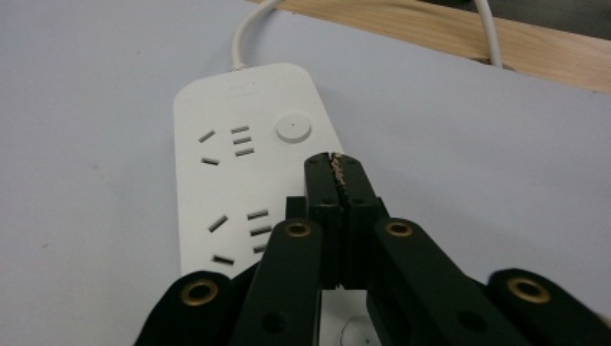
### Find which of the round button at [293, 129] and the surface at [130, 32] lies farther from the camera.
surface at [130, 32]

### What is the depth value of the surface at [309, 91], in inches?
5.8

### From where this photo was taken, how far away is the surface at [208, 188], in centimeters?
11.8

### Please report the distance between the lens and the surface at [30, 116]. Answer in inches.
7.5

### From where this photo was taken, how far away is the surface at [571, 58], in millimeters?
235

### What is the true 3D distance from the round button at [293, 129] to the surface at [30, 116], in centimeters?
17.4

